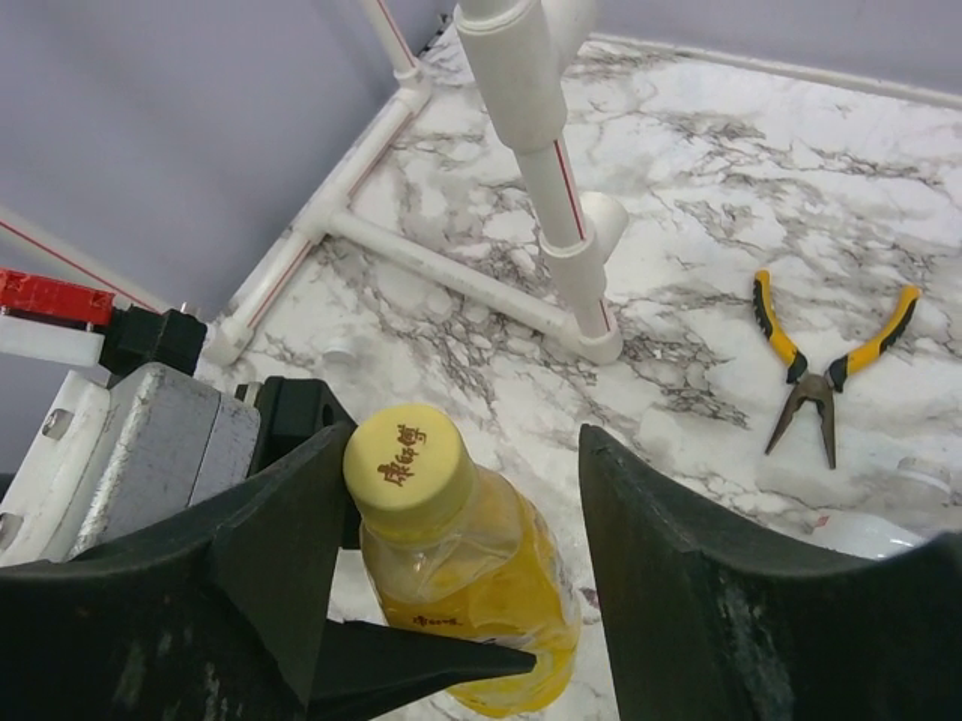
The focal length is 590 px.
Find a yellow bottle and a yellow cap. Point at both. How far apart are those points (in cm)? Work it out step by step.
Yellow bottle: at (462, 562), depth ≈ 16.0 cm
Yellow cap: at (409, 469), depth ≈ 13.4 cm
Difference in the image plane ≈ 3.2 cm
Depth difference = 16.0 − 13.4 = 2.6 cm
Straight-line distance = √(difference in the image plane² + depth difference²) = √(3.2² + 2.6²) = 4.1 cm
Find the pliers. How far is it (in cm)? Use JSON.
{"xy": [816, 389], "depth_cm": 42.4}
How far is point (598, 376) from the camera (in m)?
0.50
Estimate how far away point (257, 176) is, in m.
0.69
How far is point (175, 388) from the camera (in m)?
0.10
